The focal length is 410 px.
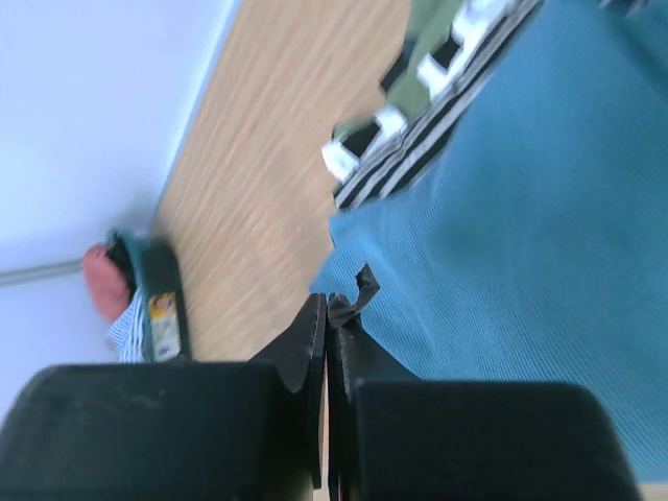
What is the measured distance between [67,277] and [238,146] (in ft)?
2.325

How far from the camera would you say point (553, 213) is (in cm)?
13.8

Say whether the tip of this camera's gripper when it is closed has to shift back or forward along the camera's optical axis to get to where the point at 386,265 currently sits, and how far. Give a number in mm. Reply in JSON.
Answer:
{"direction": "forward", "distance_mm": 53}

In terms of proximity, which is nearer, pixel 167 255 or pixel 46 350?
pixel 167 255

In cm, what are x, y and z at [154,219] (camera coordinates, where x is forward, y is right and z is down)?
(85.6, -38.0, -6.4)

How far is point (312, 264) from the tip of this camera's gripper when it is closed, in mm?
305

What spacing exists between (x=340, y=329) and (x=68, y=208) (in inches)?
33.04

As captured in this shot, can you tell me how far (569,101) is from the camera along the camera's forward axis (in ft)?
0.440

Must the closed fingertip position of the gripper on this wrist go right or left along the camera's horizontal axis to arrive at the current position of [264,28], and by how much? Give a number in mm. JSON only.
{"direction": "left", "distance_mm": 74}

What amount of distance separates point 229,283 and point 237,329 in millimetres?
74

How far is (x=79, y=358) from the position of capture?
919 mm

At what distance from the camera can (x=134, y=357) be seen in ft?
2.514

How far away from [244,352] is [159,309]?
9.36 inches

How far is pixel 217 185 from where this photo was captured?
23.54 inches

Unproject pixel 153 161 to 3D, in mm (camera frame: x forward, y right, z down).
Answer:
(729, -326, -159)

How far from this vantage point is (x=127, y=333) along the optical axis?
0.790 m

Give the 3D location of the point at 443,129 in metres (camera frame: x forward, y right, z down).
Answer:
(0.193, 0.051, -0.057)

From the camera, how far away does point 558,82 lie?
0.135 meters

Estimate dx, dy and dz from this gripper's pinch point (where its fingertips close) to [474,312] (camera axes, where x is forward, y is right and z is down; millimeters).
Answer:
(22, 61, 8)

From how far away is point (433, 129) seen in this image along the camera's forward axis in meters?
0.198

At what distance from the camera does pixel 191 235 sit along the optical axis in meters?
0.715

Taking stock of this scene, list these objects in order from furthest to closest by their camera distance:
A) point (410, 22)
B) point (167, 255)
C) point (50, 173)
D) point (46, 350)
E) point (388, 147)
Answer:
point (46, 350) → point (167, 255) → point (50, 173) → point (410, 22) → point (388, 147)

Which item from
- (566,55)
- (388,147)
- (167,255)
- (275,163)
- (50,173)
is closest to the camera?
(566,55)

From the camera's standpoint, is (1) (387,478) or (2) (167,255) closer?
(1) (387,478)

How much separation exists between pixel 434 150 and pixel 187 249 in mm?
633

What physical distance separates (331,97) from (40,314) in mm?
897

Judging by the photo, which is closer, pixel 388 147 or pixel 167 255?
pixel 388 147
